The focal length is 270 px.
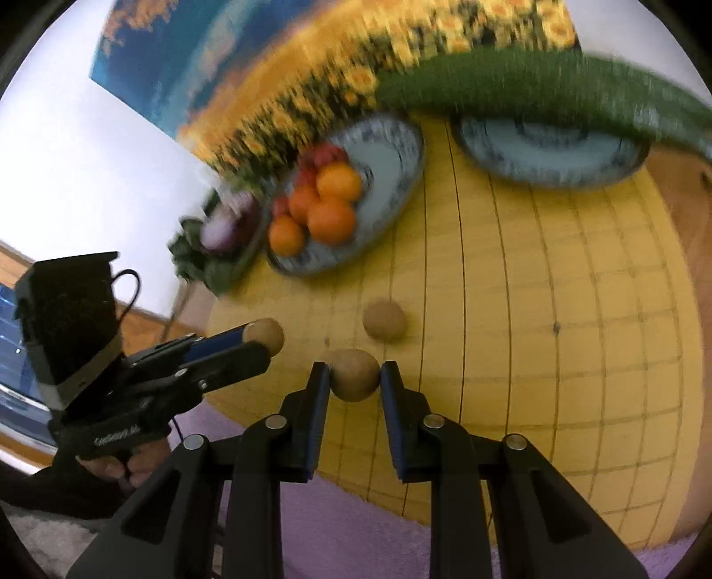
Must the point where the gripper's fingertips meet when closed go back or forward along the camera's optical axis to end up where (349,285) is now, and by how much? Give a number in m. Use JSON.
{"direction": "forward", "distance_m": 0.064}

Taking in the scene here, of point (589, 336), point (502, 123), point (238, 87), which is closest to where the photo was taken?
point (589, 336)

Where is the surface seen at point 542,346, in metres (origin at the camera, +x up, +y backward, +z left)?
(-0.022, -0.104, -0.086)

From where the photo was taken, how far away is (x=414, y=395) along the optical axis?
0.309 ft

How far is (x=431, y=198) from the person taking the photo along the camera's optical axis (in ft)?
0.57

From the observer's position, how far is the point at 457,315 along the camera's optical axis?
0.14 meters

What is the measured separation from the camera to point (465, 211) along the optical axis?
0.504 ft

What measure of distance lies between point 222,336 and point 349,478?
11.9cm

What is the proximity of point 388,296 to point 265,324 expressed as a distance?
7.6 centimetres

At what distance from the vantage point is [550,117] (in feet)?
0.33

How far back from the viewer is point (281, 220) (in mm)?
220

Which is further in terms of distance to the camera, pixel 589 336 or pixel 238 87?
pixel 238 87

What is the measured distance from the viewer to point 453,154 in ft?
0.57

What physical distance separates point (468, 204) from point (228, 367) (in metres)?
0.17

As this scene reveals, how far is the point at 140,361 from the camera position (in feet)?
0.48

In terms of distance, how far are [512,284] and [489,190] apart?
0.06 m

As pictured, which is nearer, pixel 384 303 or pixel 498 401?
pixel 498 401

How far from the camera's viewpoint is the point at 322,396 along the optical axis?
9.6cm

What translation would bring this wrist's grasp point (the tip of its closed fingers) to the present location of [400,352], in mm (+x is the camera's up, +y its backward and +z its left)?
(6, -22, -23)

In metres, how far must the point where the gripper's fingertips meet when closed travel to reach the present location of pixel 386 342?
0.04

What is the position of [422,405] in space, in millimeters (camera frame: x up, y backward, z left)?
(-37, -88, -23)

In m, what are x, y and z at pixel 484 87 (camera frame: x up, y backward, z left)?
(0.126, -0.114, -0.076)

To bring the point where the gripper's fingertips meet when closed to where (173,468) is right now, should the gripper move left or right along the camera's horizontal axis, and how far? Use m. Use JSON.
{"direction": "left", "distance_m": 0.051}

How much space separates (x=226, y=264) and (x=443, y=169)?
0.787ft

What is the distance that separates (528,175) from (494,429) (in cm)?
13.5

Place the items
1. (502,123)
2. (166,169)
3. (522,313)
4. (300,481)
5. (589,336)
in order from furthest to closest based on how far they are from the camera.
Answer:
(166,169) → (502,123) → (522,313) → (589,336) → (300,481)

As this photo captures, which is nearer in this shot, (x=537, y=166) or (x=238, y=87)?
(x=537, y=166)
